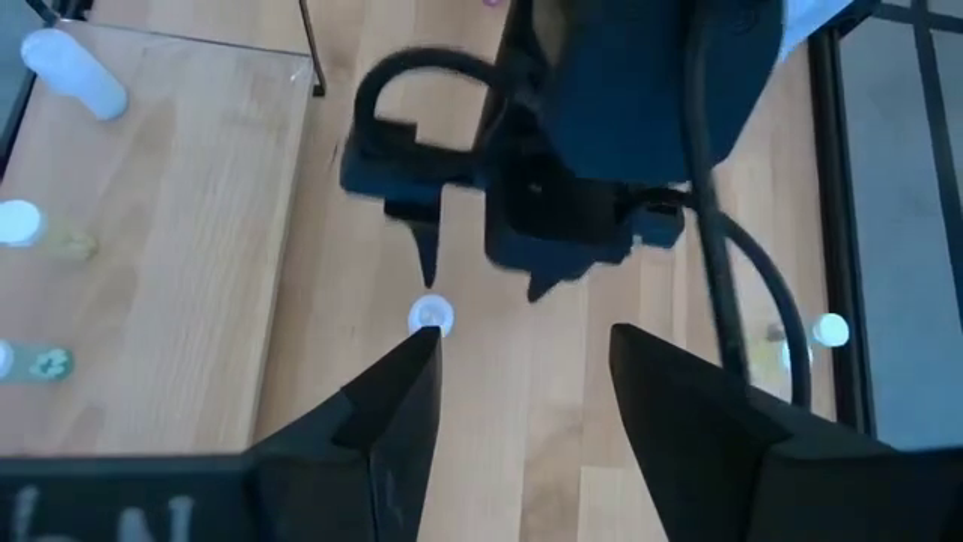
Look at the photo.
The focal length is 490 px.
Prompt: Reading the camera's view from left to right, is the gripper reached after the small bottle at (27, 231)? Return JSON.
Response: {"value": "yes"}

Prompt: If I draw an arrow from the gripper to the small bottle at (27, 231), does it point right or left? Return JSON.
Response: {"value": "left"}

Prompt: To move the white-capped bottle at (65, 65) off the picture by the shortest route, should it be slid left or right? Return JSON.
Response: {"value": "left"}

